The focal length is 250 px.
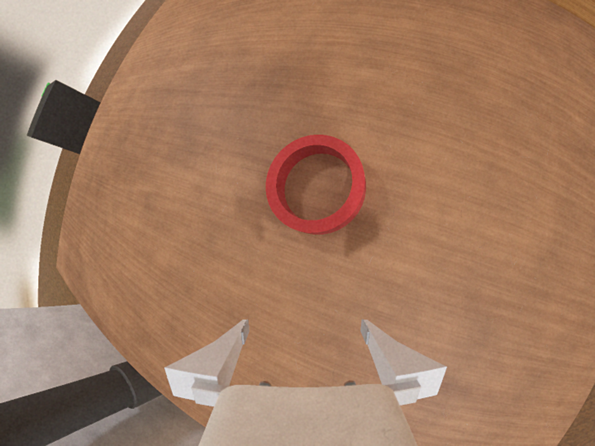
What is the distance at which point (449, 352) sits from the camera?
0.20m

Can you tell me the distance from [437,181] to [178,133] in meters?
0.36

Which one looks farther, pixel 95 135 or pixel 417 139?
pixel 95 135

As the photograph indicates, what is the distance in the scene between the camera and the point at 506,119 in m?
0.20

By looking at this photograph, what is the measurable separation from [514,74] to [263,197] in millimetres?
365

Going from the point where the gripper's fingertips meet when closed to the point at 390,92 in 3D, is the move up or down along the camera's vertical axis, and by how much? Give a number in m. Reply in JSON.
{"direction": "up", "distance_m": 0.218}

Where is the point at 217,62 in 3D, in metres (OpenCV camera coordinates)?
(-0.130, -0.262, 0.340)

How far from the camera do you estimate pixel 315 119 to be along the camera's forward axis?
0.894 feet

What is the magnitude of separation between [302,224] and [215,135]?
18.5 centimetres

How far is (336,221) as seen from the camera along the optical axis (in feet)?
0.74

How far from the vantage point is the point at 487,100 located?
0.21m

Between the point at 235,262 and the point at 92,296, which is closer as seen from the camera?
the point at 235,262

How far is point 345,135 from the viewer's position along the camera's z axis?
0.850 feet

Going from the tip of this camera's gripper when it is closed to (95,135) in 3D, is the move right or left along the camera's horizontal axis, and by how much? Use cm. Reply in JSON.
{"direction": "left", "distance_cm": 50.1}

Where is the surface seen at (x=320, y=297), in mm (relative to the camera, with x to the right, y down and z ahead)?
(23, 76, 247)

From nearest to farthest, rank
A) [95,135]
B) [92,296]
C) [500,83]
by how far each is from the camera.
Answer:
[500,83] < [92,296] < [95,135]

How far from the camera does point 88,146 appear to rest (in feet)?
1.52

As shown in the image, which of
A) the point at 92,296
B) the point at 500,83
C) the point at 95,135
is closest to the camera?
the point at 500,83

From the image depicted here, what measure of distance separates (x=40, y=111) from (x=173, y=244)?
114.8cm

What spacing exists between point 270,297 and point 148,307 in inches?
8.32

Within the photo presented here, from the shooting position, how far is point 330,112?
0.878ft

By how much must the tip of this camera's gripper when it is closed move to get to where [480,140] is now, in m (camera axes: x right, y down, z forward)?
(0.191, -0.157, 0.052)

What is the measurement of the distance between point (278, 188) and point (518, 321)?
0.29 m

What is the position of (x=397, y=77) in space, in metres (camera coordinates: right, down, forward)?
(0.118, -0.172, 0.247)

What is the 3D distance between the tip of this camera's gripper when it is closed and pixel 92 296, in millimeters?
487

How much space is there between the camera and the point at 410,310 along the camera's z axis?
21.8 centimetres

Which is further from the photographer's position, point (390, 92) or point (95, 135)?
point (95, 135)
